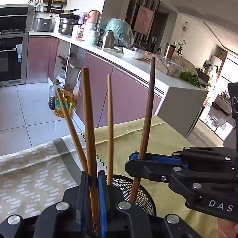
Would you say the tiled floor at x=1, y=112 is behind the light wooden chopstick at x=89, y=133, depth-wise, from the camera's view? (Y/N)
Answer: Y
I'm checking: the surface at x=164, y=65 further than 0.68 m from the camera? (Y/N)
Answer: Y
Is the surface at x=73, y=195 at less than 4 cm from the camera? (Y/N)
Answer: N
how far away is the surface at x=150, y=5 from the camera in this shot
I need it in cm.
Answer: It's 308.2 cm away.
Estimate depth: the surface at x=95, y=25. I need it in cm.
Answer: 150.7 cm or so.
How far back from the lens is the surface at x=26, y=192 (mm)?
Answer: The surface at x=26, y=192 sits about 203 mm away.
